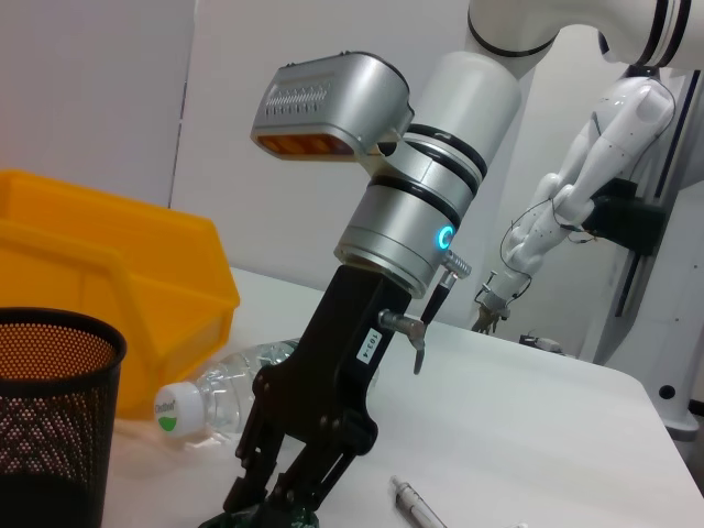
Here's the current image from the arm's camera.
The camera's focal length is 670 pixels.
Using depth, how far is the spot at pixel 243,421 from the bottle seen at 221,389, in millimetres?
27 millimeters
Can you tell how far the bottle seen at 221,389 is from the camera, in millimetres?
433 millimeters
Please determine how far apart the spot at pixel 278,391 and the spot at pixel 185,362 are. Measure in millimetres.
151 millimeters
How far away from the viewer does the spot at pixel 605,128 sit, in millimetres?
1930 millimeters
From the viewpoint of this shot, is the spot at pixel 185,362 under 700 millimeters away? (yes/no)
yes
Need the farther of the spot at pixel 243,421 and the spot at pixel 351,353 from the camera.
the spot at pixel 243,421
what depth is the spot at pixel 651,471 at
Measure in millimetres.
548 millimeters
